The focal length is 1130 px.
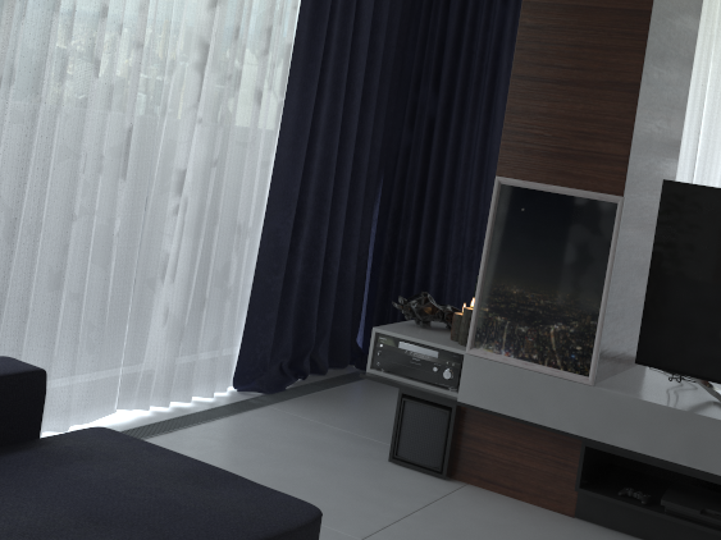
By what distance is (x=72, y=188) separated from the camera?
4.04 meters

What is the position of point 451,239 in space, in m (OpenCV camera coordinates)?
(0.48, -0.17, 6.10)

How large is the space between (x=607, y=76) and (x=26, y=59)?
2.13m

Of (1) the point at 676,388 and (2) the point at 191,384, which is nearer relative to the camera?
(1) the point at 676,388

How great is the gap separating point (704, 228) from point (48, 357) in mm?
2453

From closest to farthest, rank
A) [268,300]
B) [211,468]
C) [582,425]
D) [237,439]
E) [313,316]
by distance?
[211,468] → [582,425] → [237,439] → [268,300] → [313,316]

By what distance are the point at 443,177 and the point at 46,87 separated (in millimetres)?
2692

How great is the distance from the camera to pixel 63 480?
2.90 metres

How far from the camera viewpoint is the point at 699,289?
4.32 meters

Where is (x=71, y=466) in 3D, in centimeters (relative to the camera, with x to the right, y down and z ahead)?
(-77, 52, 303)

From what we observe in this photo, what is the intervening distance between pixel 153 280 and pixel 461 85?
223 cm

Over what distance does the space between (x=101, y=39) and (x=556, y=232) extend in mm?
1850

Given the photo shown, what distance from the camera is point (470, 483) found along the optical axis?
4.61 metres

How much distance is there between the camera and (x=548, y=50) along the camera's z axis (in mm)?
4368

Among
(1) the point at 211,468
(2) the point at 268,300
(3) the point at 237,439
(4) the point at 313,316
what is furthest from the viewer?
(4) the point at 313,316

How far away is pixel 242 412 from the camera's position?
505cm

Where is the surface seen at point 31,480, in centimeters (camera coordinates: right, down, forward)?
(-83, 53, 286)

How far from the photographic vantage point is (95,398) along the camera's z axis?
4435mm

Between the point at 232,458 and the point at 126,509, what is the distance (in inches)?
63.8

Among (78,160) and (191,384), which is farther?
(191,384)

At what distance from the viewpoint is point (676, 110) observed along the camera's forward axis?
4777 mm

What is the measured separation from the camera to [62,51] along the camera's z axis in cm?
387

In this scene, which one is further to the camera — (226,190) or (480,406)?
(226,190)
